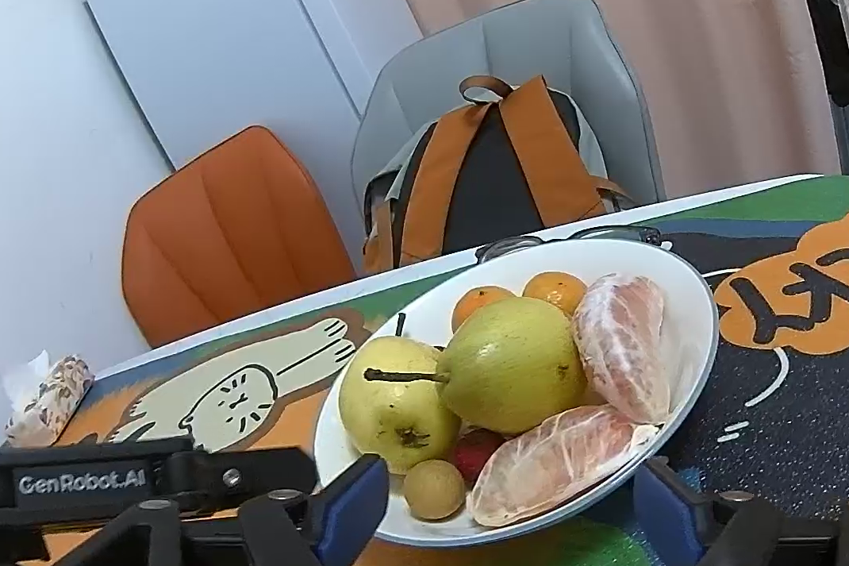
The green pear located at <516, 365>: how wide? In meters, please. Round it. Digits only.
0.06
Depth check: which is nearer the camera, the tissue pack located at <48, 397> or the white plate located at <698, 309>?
white plate
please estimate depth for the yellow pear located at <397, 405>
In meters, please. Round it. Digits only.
0.25
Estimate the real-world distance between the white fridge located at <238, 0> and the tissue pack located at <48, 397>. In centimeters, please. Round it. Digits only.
81
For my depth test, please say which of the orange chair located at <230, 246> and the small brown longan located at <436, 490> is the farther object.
orange chair
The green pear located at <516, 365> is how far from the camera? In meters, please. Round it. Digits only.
0.23
